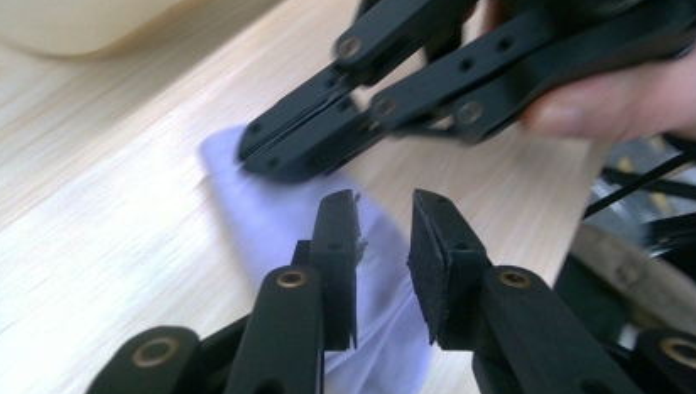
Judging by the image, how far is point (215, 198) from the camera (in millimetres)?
147

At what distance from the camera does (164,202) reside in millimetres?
140

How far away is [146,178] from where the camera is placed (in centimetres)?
14.0

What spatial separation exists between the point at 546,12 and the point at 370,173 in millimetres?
106

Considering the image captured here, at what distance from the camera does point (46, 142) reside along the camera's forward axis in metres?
0.131

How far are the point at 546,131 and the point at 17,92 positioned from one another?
17.4 cm

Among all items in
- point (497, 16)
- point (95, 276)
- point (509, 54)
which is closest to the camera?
point (509, 54)

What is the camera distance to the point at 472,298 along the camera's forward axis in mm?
79

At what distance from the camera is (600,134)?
0.089 metres

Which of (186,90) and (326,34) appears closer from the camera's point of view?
(186,90)

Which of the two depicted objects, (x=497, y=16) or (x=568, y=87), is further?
(x=497, y=16)

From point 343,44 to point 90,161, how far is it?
0.105 meters

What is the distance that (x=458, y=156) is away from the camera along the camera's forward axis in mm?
198

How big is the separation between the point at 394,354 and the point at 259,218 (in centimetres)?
7.0

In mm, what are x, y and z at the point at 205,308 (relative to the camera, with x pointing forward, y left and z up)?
(134, 52, -41)

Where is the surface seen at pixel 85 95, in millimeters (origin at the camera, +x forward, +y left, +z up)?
(140, 101, 39)

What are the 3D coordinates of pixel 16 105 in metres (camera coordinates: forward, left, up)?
(0.131, 0.119, 0.033)

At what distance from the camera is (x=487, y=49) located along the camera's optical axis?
0.083 m

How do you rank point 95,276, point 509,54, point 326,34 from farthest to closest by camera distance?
point 326,34, point 95,276, point 509,54

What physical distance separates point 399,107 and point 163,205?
0.328 feet

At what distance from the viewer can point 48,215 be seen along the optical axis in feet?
0.411

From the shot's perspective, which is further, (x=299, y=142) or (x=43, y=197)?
(x=43, y=197)

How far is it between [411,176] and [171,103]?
113 millimetres
